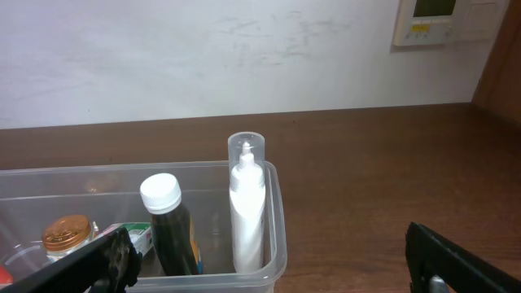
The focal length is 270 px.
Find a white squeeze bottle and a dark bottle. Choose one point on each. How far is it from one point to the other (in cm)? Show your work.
White squeeze bottle: pixel (245, 142), depth ≈ 21.1 cm
Dark bottle: pixel (176, 247), depth ≈ 21.0 cm
Offset across the image ≈ 10.1 cm
Depth offset = 21.1 - 21.0 = 0.1 cm
Total distance = sqrt(offset across the image^2 + depth offset^2) = sqrt(10.1^2 + 0.1^2) = 10.1 cm
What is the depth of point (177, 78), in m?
0.583
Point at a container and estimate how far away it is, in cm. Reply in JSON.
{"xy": [45, 194], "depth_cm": 27.4}
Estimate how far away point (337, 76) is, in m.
0.594
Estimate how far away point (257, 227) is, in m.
0.215
